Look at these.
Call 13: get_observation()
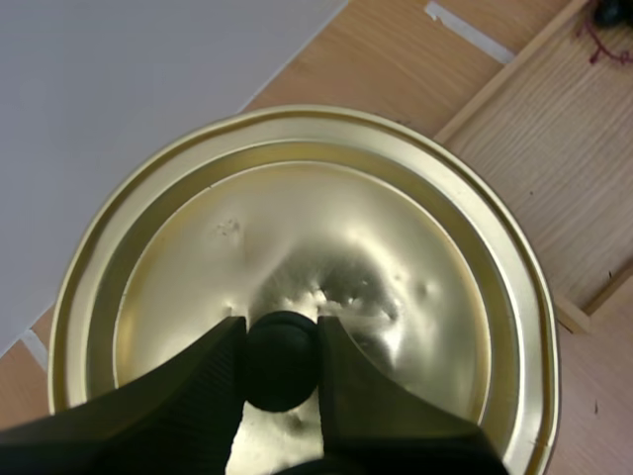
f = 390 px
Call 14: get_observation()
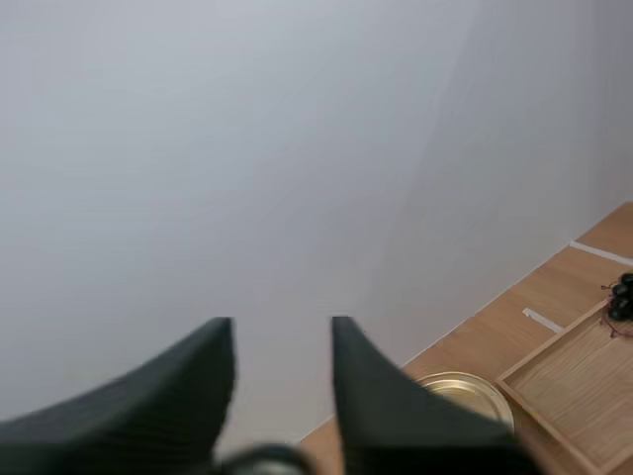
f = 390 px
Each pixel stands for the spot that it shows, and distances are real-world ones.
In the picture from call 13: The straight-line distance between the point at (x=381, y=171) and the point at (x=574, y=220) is 19.2 centimetres.
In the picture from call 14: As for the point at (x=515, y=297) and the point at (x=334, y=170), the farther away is the point at (x=515, y=297).
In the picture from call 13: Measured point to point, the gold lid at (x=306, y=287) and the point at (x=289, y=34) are 27.4 centimetres apart.
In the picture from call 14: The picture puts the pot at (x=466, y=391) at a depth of 48.7 centimetres.
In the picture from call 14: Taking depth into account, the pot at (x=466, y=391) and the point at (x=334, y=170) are 33.6 centimetres apart.
